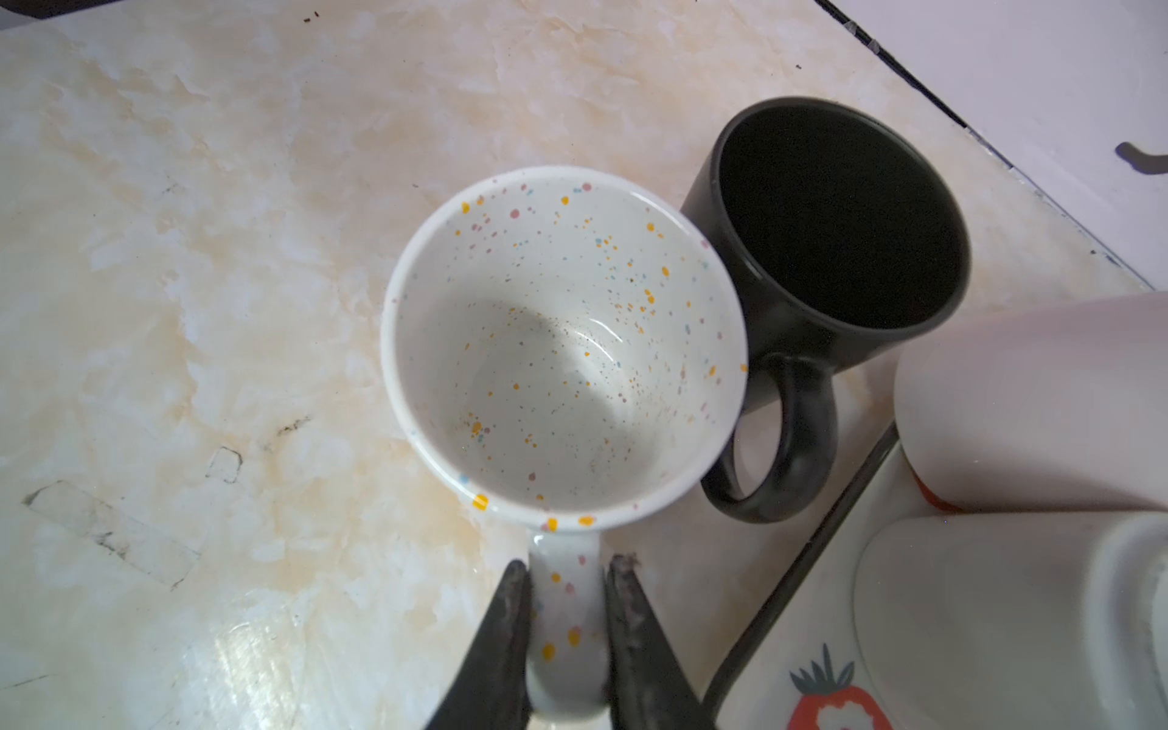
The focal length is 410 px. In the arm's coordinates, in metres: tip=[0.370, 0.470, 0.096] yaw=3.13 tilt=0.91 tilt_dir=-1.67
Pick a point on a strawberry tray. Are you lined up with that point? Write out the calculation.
Strawberry tray: at (804, 564)
Where the gripper would land if lowered straight down: (562, 580)
Error right in the picture ≈ 0.100 m
Error up in the picture ≈ 0.001 m
Picture right, in the arm's axes = (cos(yaw), sin(yaw)) = (cos(3.13), sin(3.13)) = (-1.000, 0.012)
Picture up, in the arm's axes = (-sin(yaw), cos(yaw)) = (-0.012, -1.000)
Move = error right · picture right + error up · picture up = 0.100 · (-1.000, 0.012) + 0.001 · (-0.012, -1.000) = (-0.100, 0.000) m
New position = tip + move = (0.370, 0.470) + (-0.100, 0.000) = (0.270, 0.470) m
Length of the move = √((-0.100)² + 0.000²) = 0.100 m
Lined up (within 0.02 m)? 0.100 ≥ 0.02, so no
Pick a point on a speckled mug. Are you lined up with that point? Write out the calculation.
Speckled mug: at (564, 354)
Where the gripper would land if lowered straight down: (562, 580)
Error right in the picture ≈ 0.007 m
Error up in the picture ≈ 0.083 m
Picture right, in the arm's axes = (cos(yaw), sin(yaw)) = (cos(3.13), sin(3.13)) = (-1.000, 0.012)
Picture up, in the arm's axes = (-sin(yaw), cos(yaw)) = (-0.012, -1.000)
Move = error right · picture right + error up · picture up = 0.007 · (-1.000, 0.012) + 0.083 · (-0.012, -1.000) = (-0.008, -0.083) m
New position = tip + move = (0.370, 0.470) + (-0.008, -0.083) = (0.362, 0.387) m
Length of the move = √((-0.008)² + (-0.083)²) = 0.083 m
Lined up (within 0.02 m)? 0.083 ≥ 0.02, so no
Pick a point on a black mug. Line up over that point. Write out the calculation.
Black mug: at (841, 214)
Where the gripper would land if lowered straight down: (562, 580)
Error right in the picture ≈ 0.104 m
Error up in the picture ≈ 0.112 m
Picture right, in the arm's axes = (cos(yaw), sin(yaw)) = (cos(3.13), sin(3.13)) = (-1.000, 0.012)
Picture up, in the arm's axes = (-sin(yaw), cos(yaw)) = (-0.012, -1.000)
Move = error right · picture right + error up · picture up = 0.104 · (-1.000, 0.012) + 0.112 · (-0.012, -1.000) = (-0.105, -0.111) m
New position = tip + move = (0.370, 0.470) + (-0.105, -0.111) = (0.265, 0.359) m
Length of the move = √((-0.105)² + (-0.111)²) = 0.153 m
Lined up to begin with (within 0.02 m)? 0.153 ≥ 0.02, so no
